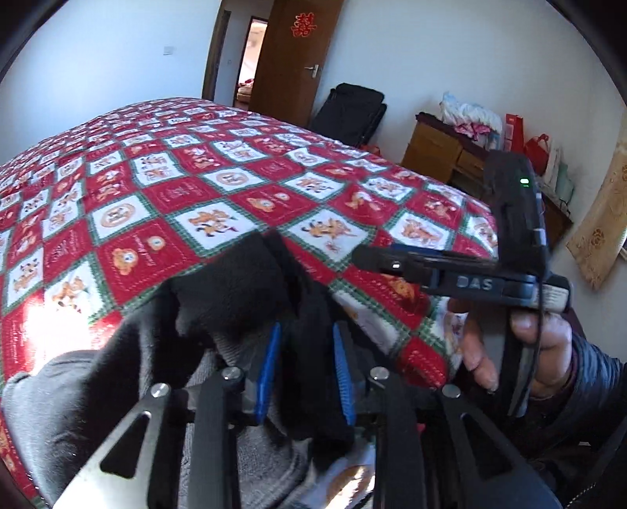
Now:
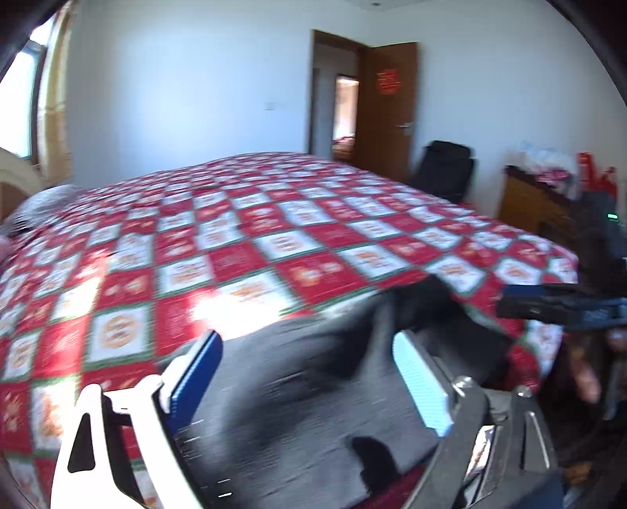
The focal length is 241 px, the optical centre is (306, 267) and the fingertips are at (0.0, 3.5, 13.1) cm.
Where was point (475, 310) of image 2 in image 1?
[343, 290]
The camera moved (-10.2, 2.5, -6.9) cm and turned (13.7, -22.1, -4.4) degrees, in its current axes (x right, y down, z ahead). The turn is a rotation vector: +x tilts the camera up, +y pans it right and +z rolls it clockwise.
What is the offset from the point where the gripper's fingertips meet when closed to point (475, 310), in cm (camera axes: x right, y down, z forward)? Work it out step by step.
Match in image 1: (343, 290)
Lens distortion: too large to triangulate
Depth by eye ≈ 26.0 cm
Right of the camera ≈ 22.5 cm
Down from the camera ≈ 5.8 cm
From the fingertips = (right, down, depth) - fingertips = (22.5, 5.8, 26.0) - (0.0, 3.5, 13.1) = (22.5, 2.3, 12.9) cm
Between the fingers? no
